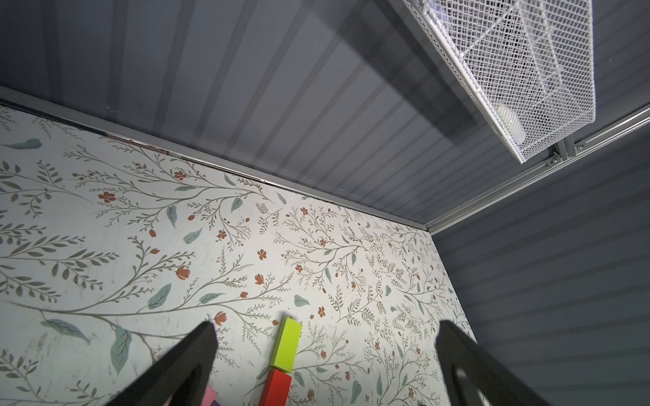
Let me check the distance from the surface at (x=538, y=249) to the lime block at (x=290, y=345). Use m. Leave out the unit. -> 0.787
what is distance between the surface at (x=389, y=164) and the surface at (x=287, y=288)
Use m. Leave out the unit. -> 0.371
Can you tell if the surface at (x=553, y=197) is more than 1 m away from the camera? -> Nope
